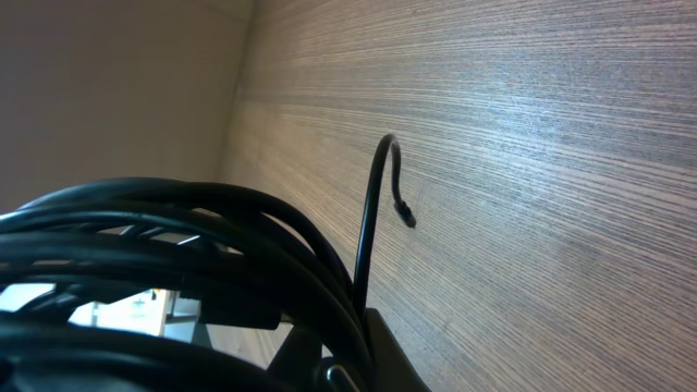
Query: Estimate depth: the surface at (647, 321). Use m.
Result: 0.166 meters
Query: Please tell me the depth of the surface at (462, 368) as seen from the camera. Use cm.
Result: 24.5 centimeters
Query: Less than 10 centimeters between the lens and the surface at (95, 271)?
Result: yes
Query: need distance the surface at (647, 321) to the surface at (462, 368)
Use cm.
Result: 11.7 centimeters
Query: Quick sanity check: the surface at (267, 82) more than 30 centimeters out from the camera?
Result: yes
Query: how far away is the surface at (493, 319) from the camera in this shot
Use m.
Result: 0.230 meters
